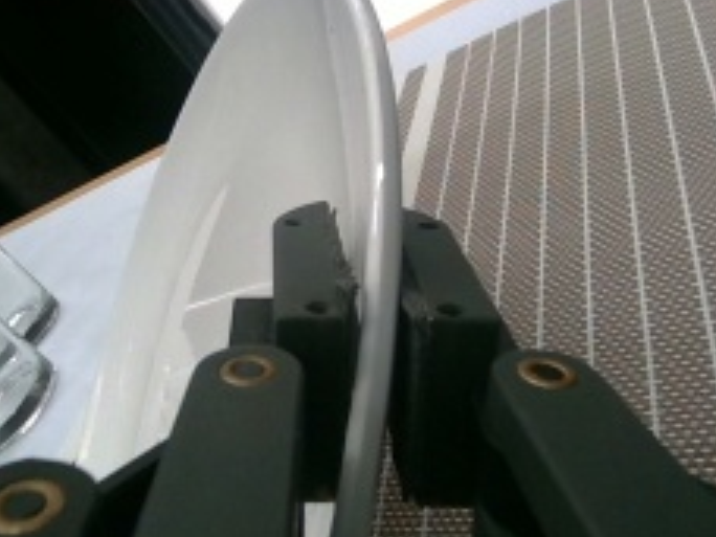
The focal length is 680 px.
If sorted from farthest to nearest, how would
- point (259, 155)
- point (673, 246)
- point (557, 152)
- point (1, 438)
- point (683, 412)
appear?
point (1, 438) > point (557, 152) > point (259, 155) > point (673, 246) > point (683, 412)

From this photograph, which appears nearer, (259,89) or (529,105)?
(259,89)

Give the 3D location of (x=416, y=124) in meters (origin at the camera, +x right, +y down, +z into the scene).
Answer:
(0.025, -0.064, 0.300)

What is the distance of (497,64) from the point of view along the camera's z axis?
0.974ft

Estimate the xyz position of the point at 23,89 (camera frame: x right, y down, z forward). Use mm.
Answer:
(-779, -416, 1497)

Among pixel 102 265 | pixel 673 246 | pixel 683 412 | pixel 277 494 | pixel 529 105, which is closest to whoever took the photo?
pixel 277 494

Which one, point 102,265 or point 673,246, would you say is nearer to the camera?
point 673,246

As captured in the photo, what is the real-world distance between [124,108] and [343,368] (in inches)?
66.93

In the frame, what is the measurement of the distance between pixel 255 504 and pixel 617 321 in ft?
0.45

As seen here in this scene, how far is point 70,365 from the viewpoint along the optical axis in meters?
0.33

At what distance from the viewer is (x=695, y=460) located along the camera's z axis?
0.14 metres

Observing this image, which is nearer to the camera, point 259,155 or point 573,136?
point 259,155

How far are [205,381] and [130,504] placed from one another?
14mm

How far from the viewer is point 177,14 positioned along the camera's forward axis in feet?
5.55

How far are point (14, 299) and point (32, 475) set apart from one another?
0.35m

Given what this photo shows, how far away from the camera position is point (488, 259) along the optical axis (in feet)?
0.70

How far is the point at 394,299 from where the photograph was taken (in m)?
0.09

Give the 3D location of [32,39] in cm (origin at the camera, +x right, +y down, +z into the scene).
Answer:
(-75.7, -53.3, 149.1)

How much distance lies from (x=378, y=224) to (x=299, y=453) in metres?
0.04

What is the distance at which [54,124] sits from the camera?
1.55 m

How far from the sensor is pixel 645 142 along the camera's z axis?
8.31 inches

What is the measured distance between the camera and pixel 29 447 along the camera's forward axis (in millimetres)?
288

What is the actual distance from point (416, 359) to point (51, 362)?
0.31m
